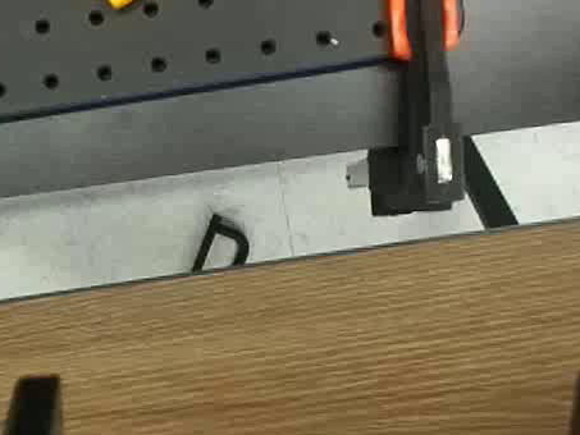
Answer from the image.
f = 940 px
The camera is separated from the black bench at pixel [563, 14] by 48 centimeters.
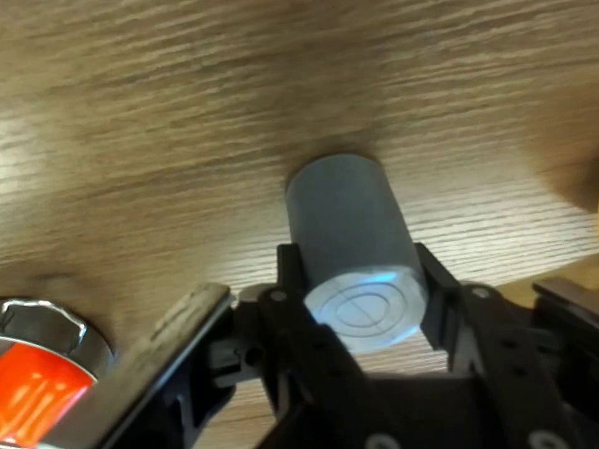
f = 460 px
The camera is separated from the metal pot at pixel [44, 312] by 21 centimeters.
